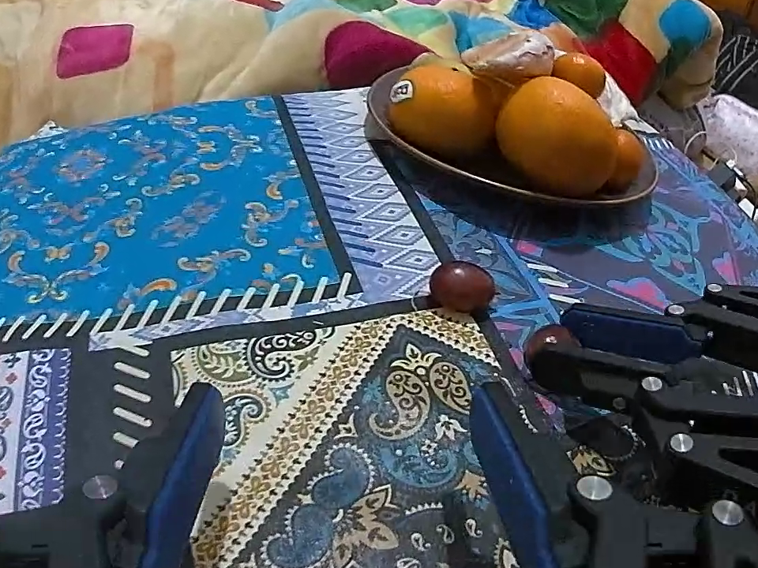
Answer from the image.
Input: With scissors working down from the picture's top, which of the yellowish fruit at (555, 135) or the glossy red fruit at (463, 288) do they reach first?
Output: The yellowish fruit.
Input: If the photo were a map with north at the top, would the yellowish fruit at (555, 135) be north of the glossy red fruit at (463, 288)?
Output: Yes.
